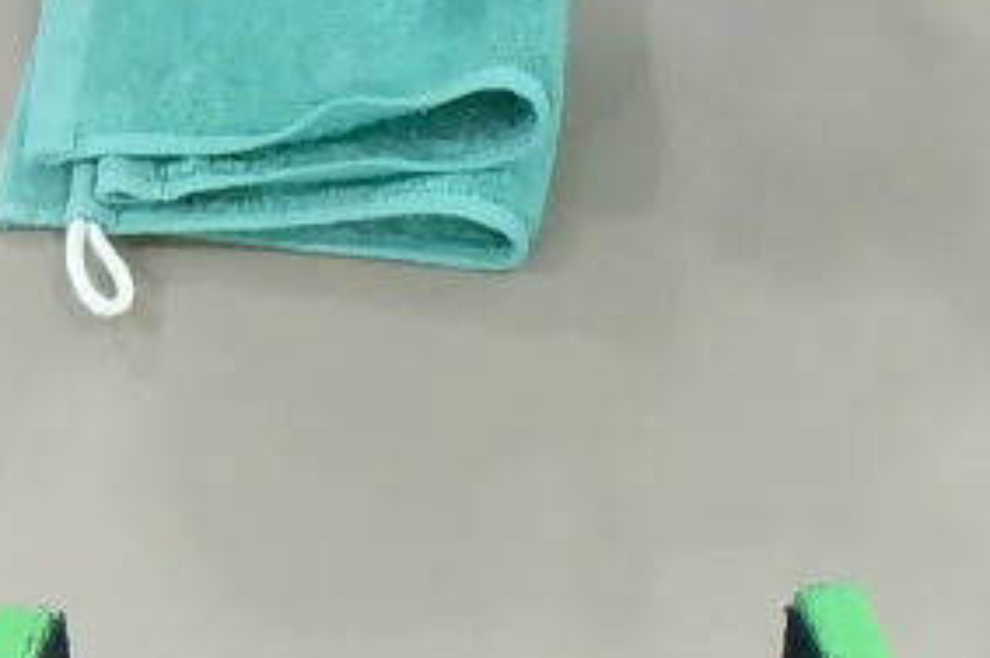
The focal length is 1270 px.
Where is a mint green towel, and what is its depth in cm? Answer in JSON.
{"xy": [302, 33], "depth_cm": 42.6}
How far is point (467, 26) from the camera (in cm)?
41.4
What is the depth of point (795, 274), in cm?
39.0
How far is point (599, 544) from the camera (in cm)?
34.8
